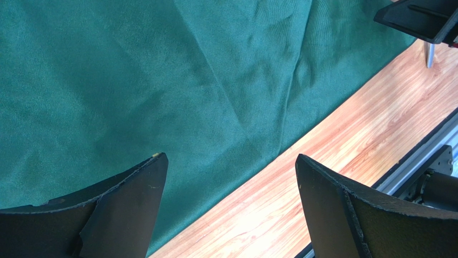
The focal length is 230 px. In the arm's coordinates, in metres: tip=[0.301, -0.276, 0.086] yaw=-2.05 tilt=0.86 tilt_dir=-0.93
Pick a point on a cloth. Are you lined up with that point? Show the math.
Cloth: at (199, 80)
Spot straight below the gripper: (195, 142)
Gap right in the picture ~ 0.003 m
Gap up in the picture ~ 0.057 m
Picture right, in the arm's axes = (cos(yaw), sin(yaw)) = (cos(-2.05), sin(-2.05)) = (-0.461, -0.887)
Picture up, in the arm's axes = (-sin(yaw), cos(yaw)) = (0.887, -0.461)
Move = gap right * picture right + gap up * picture up = 0.003 * (-0.461, -0.887) + 0.057 * (0.887, -0.461) = (0.049, -0.029) m
Goal = tip + move = (0.301, -0.276) + (0.049, -0.029) = (0.350, -0.305) m
Distance to move = sqrt(0.049**2 + (-0.029)**2) = 0.057 m
Lined up (within 0.02 m)? 0.057 >= 0.02, so no
